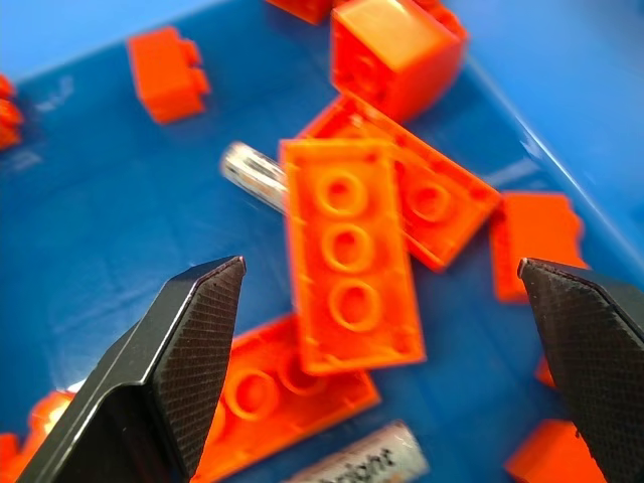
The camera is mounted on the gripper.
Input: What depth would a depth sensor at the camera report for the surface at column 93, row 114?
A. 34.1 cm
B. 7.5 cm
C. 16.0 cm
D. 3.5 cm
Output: C. 16.0 cm
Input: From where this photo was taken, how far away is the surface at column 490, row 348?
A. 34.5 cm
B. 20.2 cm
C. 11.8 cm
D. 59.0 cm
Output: C. 11.8 cm
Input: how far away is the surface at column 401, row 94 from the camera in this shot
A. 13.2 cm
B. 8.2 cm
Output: A. 13.2 cm
